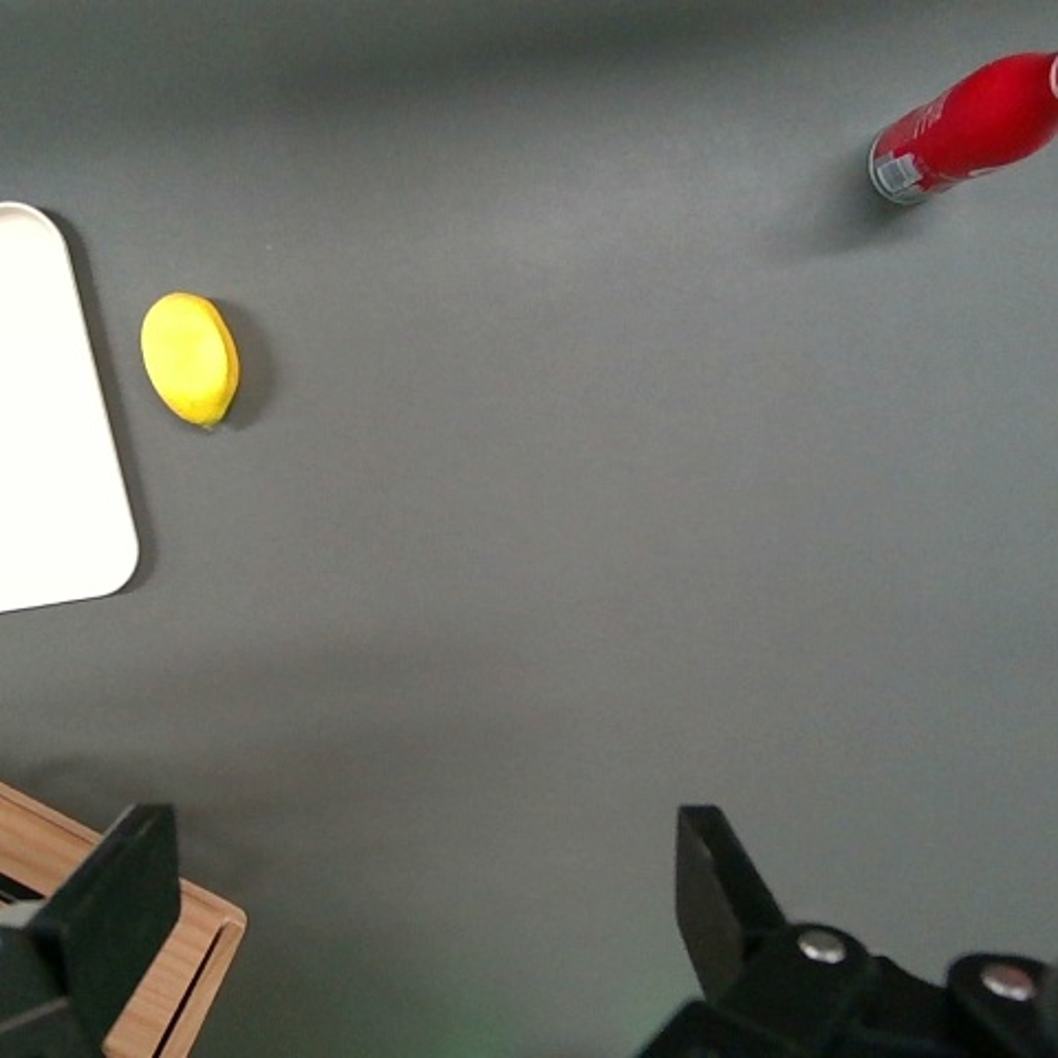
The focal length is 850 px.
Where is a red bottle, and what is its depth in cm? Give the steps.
Pixel: (992, 120)
Edges: (985, 66), (1029, 153)
Size in pixels = √((1029 − 985)² + (153 − 66)²) = 97 px
Real size ≈ 4.9 cm
Distance = focal length × real size / size in pixels = 850 × 4.9 / 97 = 42.9 cm
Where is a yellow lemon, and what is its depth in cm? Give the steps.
Pixel: (188, 347)
Edges: (161, 298), (221, 418)
Size in pixels = √((221 − 161)² + (418 − 298)²) = 134 px
Real size ≈ 8.3 cm
Distance = focal length × real size / size in pixels = 850 × 8.3 / 134 = 52.6 cm
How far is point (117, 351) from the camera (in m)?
0.575
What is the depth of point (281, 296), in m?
0.567
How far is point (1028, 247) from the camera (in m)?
0.552
